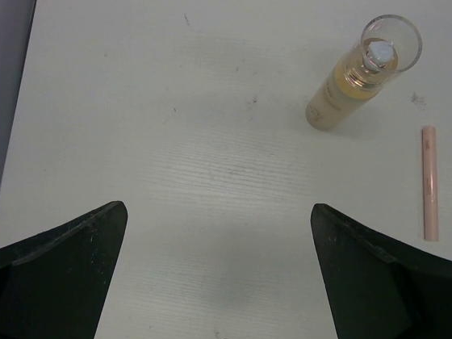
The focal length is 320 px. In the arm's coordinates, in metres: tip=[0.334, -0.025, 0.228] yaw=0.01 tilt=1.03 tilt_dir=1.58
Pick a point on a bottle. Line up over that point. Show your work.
Bottle: at (388, 50)
Going straight down, the gripper lands at: (224, 214)
Offset right in the picture ≈ 0.114 m
Offset up in the picture ≈ 0.110 m
Picture right, in the arm's axes = (cos(yaw), sin(yaw)) = (cos(0.01), sin(0.01)) = (1.000, 0.010)
Picture up, in the arm's axes = (-sin(yaw), cos(yaw)) = (-0.010, 1.000)
Move = offset right × picture right + offset up × picture up = 0.114 × (1.000, 0.010) + 0.110 × (-0.010, 1.000) = (0.113, 0.111) m
Goal = tip + move = (0.334, -0.025) + (0.113, 0.111) = (0.447, 0.086) m
Distance to move = √(0.113² + 0.111²) = 0.158 m
Lined up before moving (within 0.02 m)? 0.158 ≥ 0.02, so no
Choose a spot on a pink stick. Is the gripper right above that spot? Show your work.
Pink stick: at (429, 131)
Going straight down, the gripper lands at: (224, 214)
Offset right in the picture ≈ 0.235 m
Offset up in the picture ≈ 0.096 m
Picture right, in the arm's axes = (cos(yaw), sin(yaw)) = (cos(0.01), sin(0.01)) = (1.000, 0.010)
Picture up, in the arm's axes = (-sin(yaw), cos(yaw)) = (-0.010, 1.000)
Move = offset right × picture right + offset up × picture up = 0.235 × (1.000, 0.010) + 0.096 × (-0.010, 1.000) = (0.234, 0.098) m
Goal = tip + move = (0.334, -0.025) + (0.234, 0.098) = (0.568, 0.073) m
Distance to move = √(0.234² + 0.098²) = 0.254 m
Lined up (within 0.02 m)? 0.254 ≥ 0.02, so no
